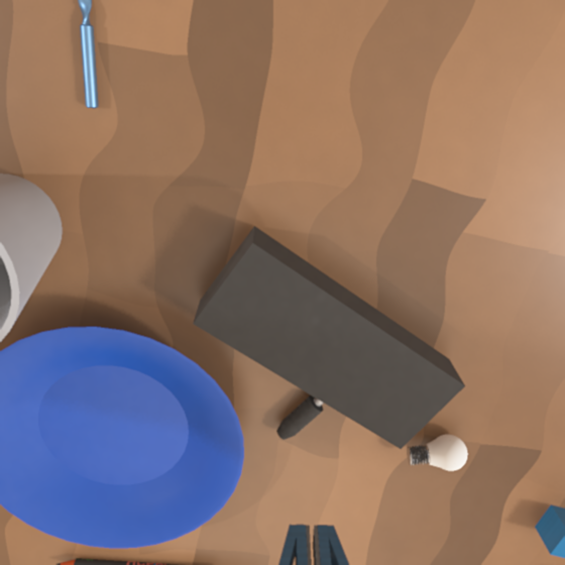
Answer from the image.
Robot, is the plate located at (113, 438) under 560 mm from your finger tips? Yes
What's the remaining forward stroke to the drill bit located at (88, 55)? 16.9 cm
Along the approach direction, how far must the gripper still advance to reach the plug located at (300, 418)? 16.3 cm
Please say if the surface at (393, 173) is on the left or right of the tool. Right
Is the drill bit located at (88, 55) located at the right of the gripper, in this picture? No
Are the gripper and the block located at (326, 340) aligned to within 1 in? No
